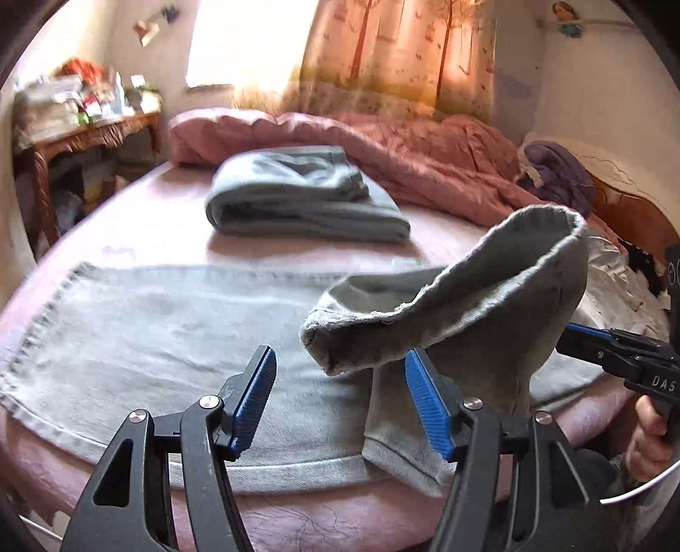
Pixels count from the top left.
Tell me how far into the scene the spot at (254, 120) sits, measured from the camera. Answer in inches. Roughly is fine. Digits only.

20

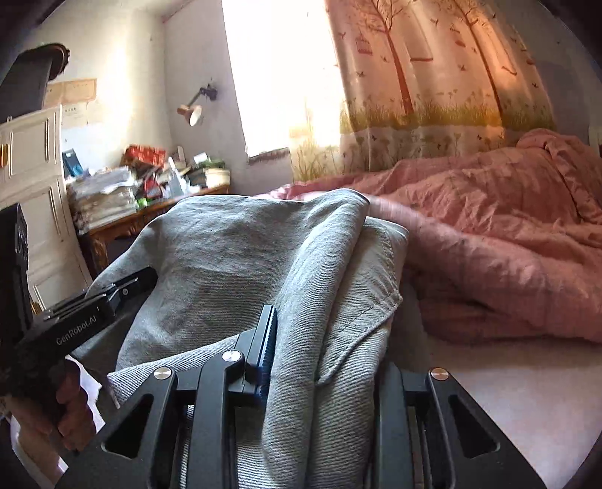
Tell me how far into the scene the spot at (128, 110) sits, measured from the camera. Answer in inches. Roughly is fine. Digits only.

40

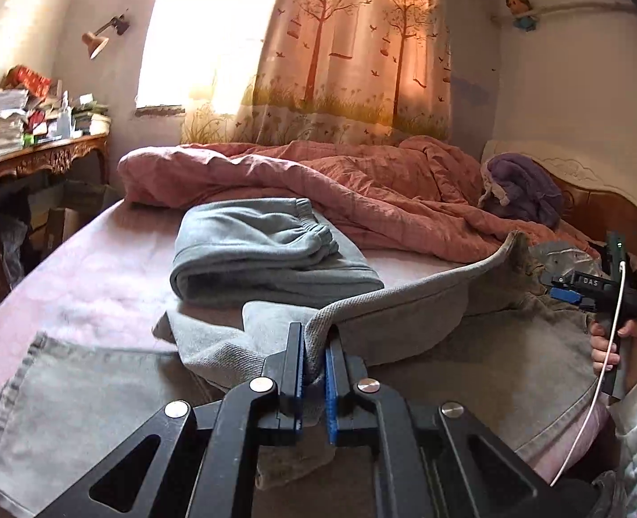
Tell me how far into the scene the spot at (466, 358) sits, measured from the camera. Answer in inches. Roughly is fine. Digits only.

12

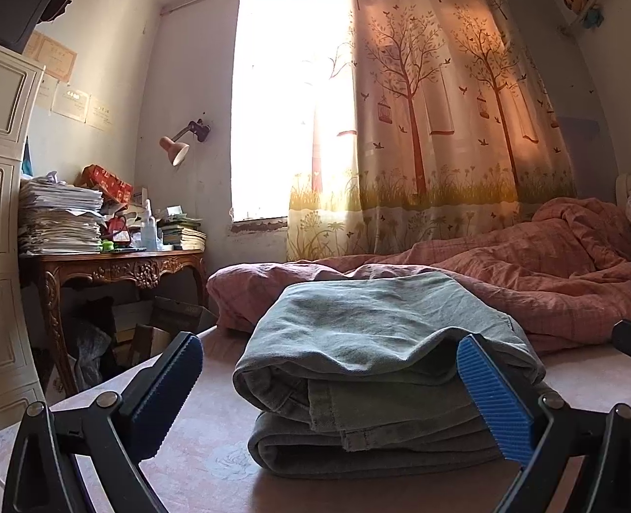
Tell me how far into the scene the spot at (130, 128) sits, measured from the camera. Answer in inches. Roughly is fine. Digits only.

58

